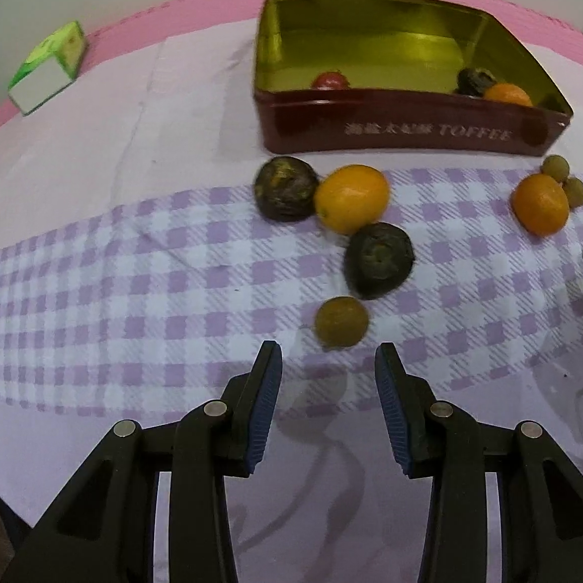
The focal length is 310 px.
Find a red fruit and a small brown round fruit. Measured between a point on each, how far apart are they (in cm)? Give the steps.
Red fruit: at (329, 80), depth ≈ 18.4 cm
Small brown round fruit: at (343, 320), depth ≈ 14.0 cm
Offset in the image plane ≈ 15.3 cm
Depth offset = 18.4 - 14.0 = 4.4 cm
Distance = sqrt(offset in the image plane^2 + depth offset^2) = sqrt(15.3^2 + 4.4^2) = 15.9 cm
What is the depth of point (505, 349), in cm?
15.4
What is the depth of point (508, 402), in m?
0.145
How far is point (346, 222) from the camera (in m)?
0.153
